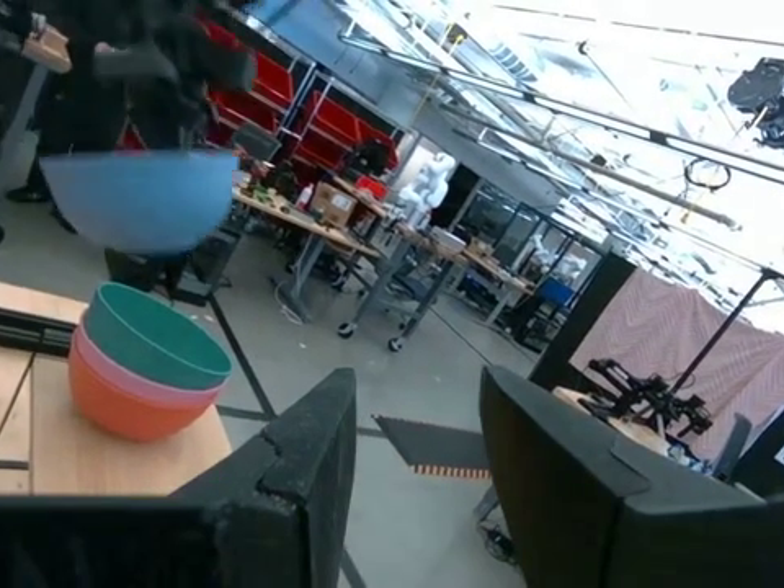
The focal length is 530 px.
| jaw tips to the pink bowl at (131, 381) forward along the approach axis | 29.4 centimetres |
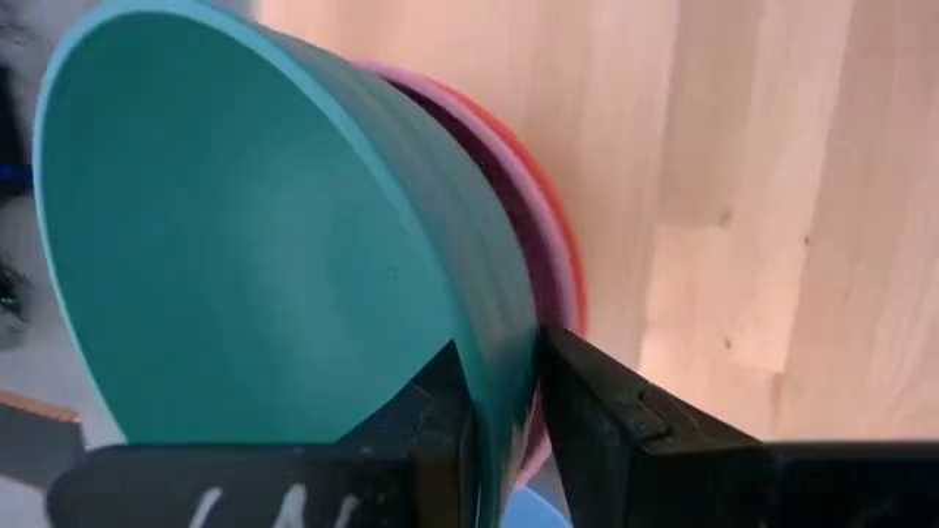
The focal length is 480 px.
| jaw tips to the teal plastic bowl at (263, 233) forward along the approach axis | 5.6 centimetres |
